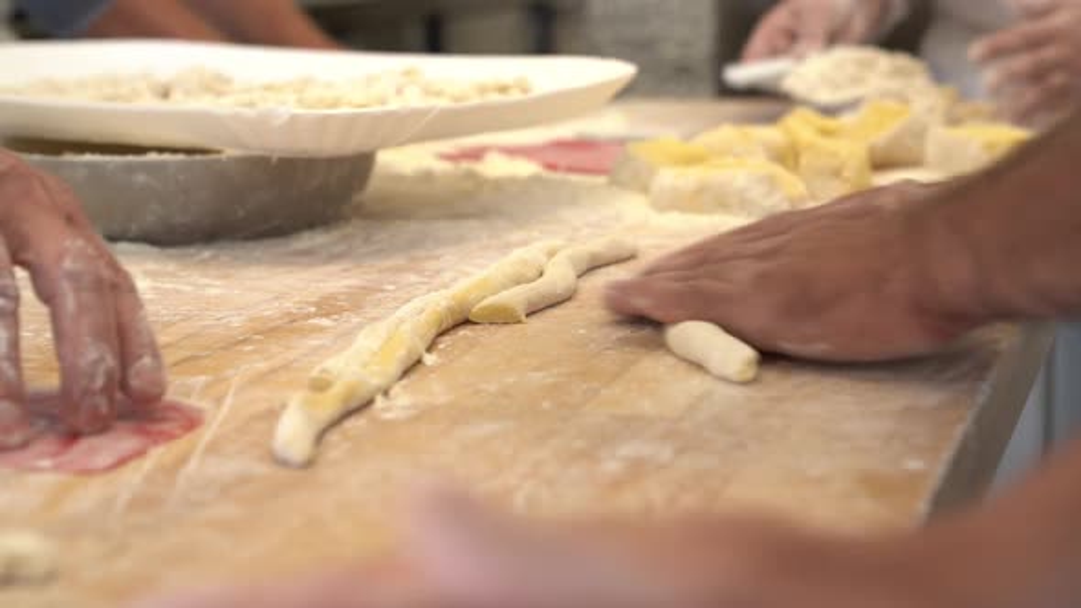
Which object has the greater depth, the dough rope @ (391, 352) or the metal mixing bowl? metal mixing bowl
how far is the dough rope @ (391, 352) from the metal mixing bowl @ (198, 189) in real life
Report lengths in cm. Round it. 33
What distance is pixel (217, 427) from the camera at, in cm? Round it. 92
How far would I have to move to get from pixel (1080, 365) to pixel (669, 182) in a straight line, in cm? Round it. 39
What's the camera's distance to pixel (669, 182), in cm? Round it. 140
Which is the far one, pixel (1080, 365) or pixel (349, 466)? pixel (1080, 365)
